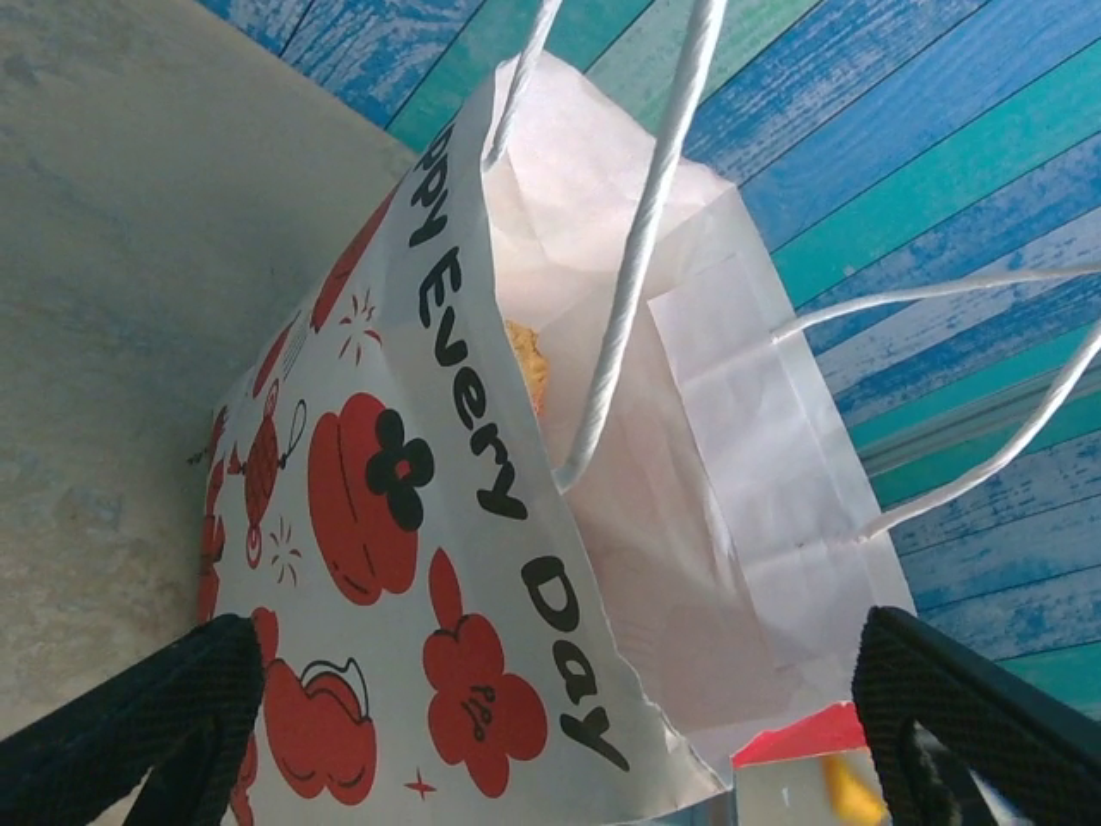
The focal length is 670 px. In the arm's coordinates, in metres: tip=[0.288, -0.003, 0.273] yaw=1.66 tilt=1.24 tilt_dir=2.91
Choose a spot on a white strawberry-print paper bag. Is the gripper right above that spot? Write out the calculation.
White strawberry-print paper bag: at (494, 649)
Spot straight below the gripper: (92, 812)
Gap right in the picture: about 0.027 m
Gap up in the picture: about 0.017 m
Picture right, in the arm's axes = (cos(yaw), sin(yaw)) = (cos(1.66), sin(1.66)) = (-0.089, 0.996)
Picture up, in the arm's axes = (-sin(yaw), cos(yaw)) = (-0.996, -0.089)
Move = gap right * picture right + gap up * picture up = 0.027 * (-0.089, 0.996) + 0.017 * (-0.996, -0.089) = (-0.019, 0.025) m
New position = tip + move = (0.288, -0.003) + (-0.019, 0.025) = (0.269, 0.022) m
Length of the move = sqrt((-0.019)^2 + 0.025^2) = 0.031 m
Lined up (within 0.02 m)? 0.031 >= 0.02, so no
